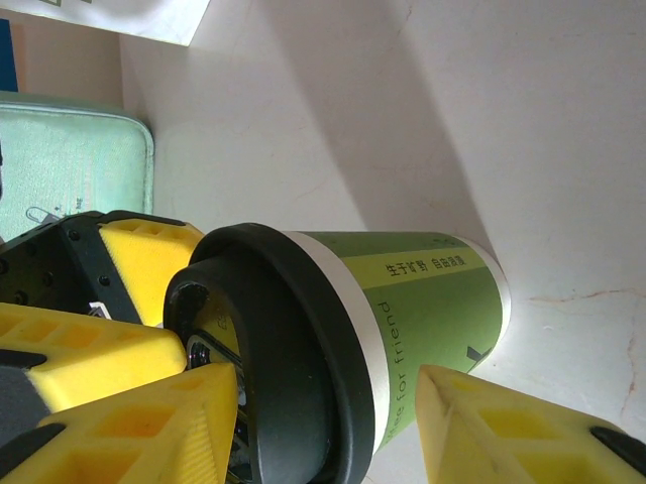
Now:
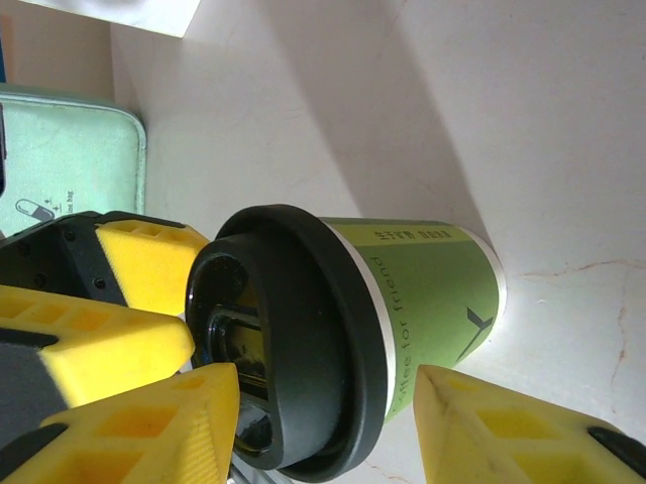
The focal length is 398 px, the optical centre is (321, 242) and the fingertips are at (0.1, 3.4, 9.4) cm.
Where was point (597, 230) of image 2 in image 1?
[605, 257]
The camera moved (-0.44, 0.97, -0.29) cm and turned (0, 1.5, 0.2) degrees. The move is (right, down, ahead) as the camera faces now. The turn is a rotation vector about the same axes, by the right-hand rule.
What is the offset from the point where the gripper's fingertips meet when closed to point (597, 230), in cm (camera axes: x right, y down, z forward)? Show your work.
In image 1: (605, 257)
Lens distortion: small
With the camera's turn undone = (605, 257) rotated by (0, -1.5, -0.2) degrees = (590, 256)
Disparity in y = 256 - 230 = 26 px
Pixels from centre = 256 - 242 = 14 px
Depth = (focal length * move down - pixels from centre * move ahead) / disparity = (398 * 0.97 - 14 * (-0.29)) / 26 = (386.06 - (-4.06)) / 26 = 390.12 / 26 = 15.0 cm
Right of the camera = (x - centre x) * depth / focal length = (597 - 321) * 15.0 / 398 = 10.4 cm
Down from the camera = (y - centre y) * depth / focal length = (230 - 242) * 15.0 / 398 = -0.5 cm
Offset = (right, down, depth) - fingertips = (10.4, -0.5, 15.0) - (0.1, 3.4, 9.4) = (10.3, -3.9, 5.6) cm
Would the fingertips close on that exact spot? no
